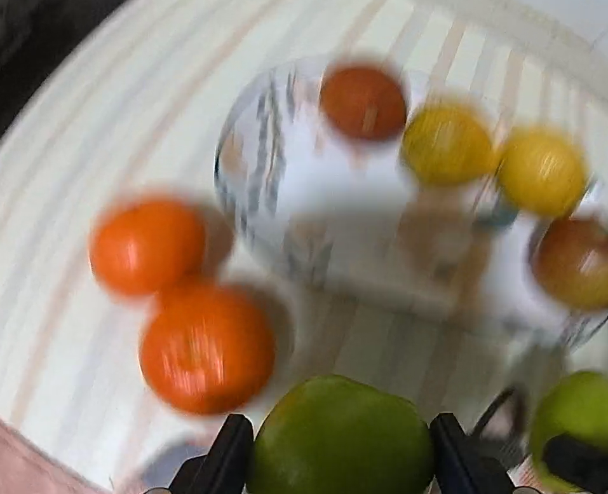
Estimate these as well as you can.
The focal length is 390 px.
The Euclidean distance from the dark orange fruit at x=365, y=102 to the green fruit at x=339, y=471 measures 18.0 centimetres.
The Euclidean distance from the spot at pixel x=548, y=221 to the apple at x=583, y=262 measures 7.4 centimetres.
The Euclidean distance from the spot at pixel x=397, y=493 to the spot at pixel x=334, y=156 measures 19.6 centimetres.
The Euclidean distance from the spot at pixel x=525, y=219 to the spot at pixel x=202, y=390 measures 22.4 centimetres.
